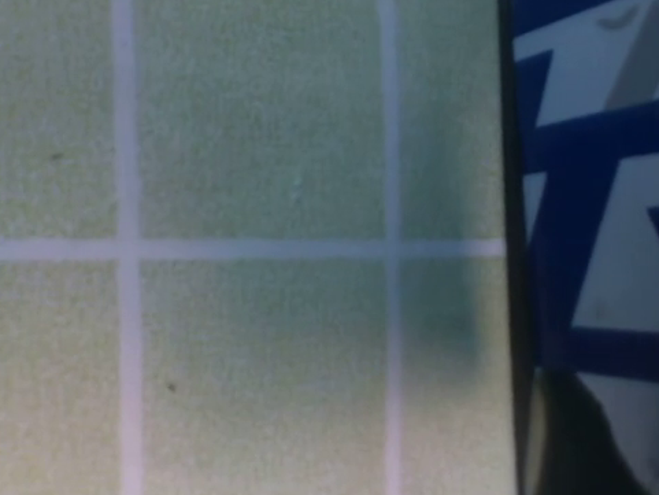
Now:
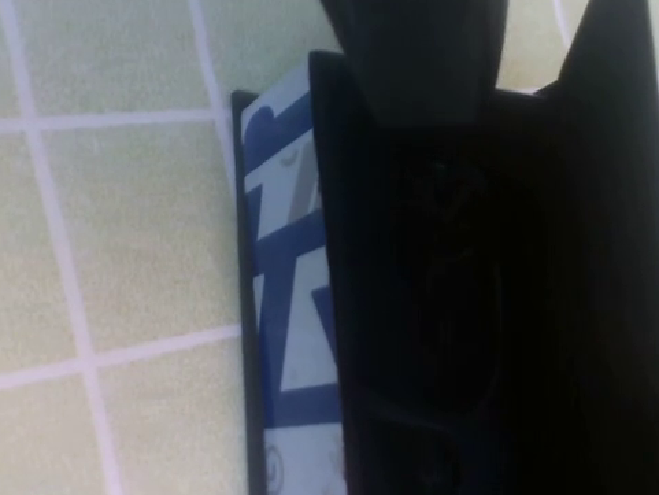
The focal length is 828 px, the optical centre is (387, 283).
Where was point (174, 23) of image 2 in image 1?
out of view
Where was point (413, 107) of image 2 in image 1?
moved
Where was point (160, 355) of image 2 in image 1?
[461, 258]
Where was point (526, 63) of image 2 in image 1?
out of view
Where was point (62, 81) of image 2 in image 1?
out of view
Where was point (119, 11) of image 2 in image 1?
out of view
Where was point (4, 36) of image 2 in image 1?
out of view
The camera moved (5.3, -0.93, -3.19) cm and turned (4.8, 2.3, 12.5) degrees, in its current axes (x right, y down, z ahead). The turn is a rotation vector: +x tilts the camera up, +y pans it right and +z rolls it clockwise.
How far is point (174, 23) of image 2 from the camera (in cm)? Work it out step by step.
Match in image 1: out of view, so can't triangulate
Estimated depth ≈ 18.6 cm
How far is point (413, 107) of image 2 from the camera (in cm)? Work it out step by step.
Match in image 1: it moved, so can't triangulate
Estimated depth ≈ 13.7 cm
